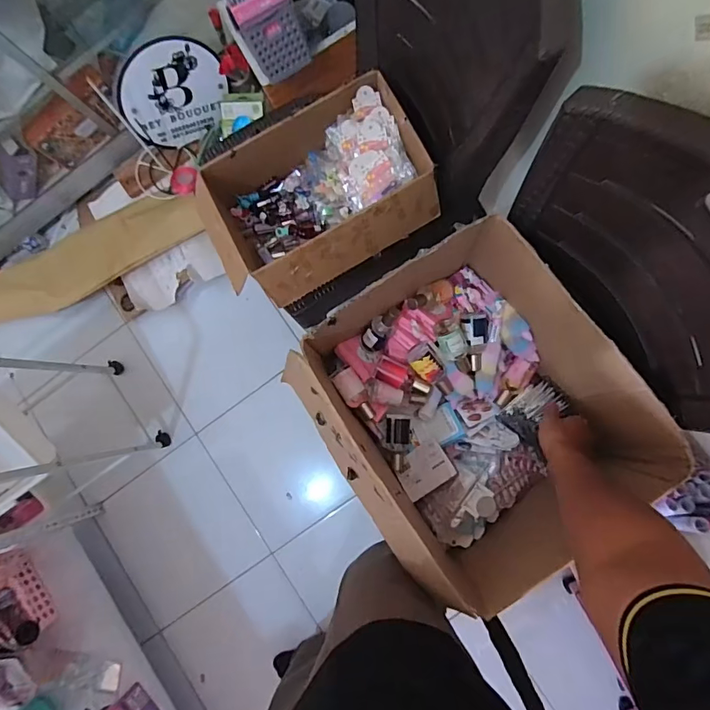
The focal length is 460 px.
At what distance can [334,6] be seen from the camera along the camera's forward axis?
1.081 m

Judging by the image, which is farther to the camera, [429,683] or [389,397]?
[389,397]

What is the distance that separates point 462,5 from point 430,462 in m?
0.636

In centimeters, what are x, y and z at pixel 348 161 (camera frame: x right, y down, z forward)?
(-1.1, -33.0, 78.6)

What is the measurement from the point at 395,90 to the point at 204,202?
372 mm

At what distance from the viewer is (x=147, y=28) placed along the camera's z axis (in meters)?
1.210

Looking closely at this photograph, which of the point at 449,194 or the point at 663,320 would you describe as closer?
the point at 663,320

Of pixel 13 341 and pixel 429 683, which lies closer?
pixel 429 683

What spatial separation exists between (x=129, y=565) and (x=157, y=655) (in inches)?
10.65

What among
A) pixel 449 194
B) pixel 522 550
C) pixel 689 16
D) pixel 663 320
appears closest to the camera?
pixel 689 16

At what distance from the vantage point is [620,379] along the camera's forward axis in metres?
0.601

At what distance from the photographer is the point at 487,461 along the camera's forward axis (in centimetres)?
74.8

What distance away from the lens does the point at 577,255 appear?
0.609 m

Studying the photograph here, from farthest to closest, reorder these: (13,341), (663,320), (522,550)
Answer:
(13,341), (522,550), (663,320)

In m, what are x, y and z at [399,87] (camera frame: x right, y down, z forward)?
(0.076, -0.452, 0.778)

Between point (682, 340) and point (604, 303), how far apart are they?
0.111 meters

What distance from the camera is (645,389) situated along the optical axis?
569mm

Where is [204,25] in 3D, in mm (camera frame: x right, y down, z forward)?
(-400, -872, 1221)

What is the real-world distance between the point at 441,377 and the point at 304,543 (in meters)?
1.414

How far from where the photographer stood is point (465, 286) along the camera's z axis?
0.780m

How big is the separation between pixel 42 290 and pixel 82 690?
114.1 cm

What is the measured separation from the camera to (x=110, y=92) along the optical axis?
117.5 centimetres

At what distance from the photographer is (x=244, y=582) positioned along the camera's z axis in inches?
52.87
